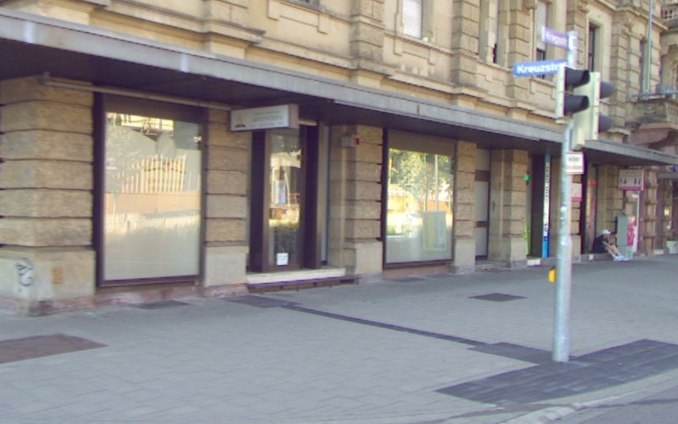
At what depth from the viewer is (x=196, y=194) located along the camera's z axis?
39.2ft

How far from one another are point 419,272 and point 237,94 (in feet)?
23.1

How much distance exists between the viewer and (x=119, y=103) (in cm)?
1057

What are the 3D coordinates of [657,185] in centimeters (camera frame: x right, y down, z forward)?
(1163, -93, 3093)

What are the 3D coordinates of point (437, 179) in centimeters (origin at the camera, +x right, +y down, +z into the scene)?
(219, -72, 1819)

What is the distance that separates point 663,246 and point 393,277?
64.9 feet

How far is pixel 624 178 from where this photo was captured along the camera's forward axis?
27807 mm

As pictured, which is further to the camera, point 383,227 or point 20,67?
point 383,227

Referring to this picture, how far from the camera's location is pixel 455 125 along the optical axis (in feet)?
54.5

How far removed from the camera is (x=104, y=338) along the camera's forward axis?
800cm

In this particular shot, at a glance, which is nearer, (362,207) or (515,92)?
(362,207)

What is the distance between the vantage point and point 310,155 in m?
15.0

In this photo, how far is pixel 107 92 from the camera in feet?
33.9

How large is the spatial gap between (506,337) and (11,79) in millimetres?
7239

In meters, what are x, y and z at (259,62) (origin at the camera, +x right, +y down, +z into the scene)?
(-1.10, -1.98, 10.45)

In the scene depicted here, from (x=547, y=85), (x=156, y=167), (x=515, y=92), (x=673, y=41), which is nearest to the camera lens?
(x=156, y=167)

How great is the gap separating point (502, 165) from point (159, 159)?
12.2 meters

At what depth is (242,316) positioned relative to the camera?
32.6 ft

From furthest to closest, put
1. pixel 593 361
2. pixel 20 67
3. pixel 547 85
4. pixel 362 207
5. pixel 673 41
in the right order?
pixel 673 41
pixel 547 85
pixel 362 207
pixel 20 67
pixel 593 361

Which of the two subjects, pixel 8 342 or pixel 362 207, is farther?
pixel 362 207

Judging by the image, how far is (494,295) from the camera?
14.1 m

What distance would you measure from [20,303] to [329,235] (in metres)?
7.36

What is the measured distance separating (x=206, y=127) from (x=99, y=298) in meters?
3.16
